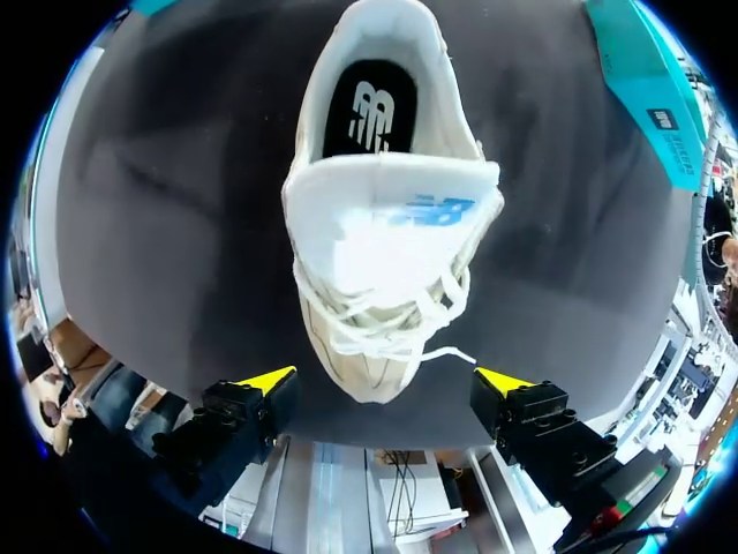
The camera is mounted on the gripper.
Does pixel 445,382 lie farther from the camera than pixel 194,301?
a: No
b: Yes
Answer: b
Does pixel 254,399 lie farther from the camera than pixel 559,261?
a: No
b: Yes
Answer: a
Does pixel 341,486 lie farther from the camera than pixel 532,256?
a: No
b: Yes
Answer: b
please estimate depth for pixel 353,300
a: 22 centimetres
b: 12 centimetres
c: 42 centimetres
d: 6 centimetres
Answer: b
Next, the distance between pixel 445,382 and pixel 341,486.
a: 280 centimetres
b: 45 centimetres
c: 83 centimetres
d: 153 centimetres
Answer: b
